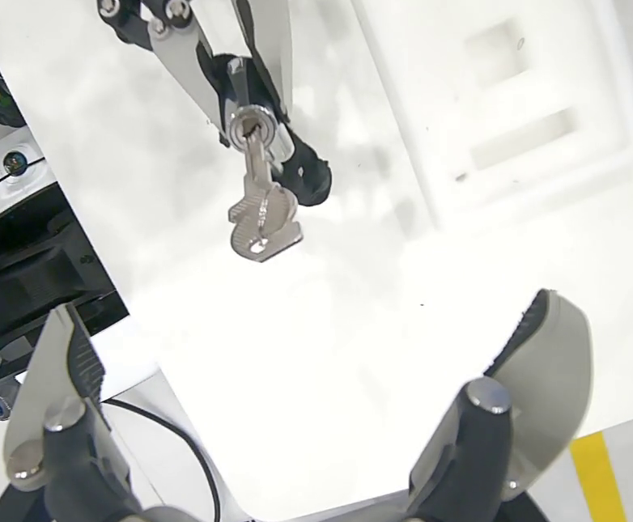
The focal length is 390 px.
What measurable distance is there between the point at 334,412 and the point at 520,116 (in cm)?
39.3

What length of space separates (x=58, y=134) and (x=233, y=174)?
0.219 metres

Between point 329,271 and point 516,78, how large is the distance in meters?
0.268

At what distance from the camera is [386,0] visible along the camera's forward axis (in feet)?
1.196

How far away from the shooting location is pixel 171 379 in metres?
0.500

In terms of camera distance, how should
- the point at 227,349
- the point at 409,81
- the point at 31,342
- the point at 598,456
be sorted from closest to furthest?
the point at 409,81 < the point at 227,349 < the point at 31,342 < the point at 598,456

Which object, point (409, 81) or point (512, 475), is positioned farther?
point (409, 81)

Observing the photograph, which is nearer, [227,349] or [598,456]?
[227,349]

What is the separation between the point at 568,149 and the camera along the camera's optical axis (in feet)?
1.262

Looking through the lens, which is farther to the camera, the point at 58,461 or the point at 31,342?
the point at 31,342

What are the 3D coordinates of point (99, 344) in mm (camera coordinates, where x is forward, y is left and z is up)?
(761, 455, -174)

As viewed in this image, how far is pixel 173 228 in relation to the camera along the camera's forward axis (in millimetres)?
458

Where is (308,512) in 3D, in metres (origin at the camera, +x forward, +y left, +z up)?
(0.525, 0.014, -0.360)

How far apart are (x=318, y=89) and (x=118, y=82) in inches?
8.89

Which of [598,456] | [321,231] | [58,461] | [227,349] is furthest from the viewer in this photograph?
[598,456]

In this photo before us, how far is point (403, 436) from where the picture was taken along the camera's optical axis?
19.37 inches

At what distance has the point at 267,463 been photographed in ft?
1.683

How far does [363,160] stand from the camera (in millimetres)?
429

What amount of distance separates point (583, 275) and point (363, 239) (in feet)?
0.818

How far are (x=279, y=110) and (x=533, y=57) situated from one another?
13.23 inches

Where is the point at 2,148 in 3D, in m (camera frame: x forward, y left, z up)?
(0.687, 0.598, 0.215)

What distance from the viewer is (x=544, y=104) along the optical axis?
1.246ft

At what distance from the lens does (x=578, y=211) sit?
42.4cm
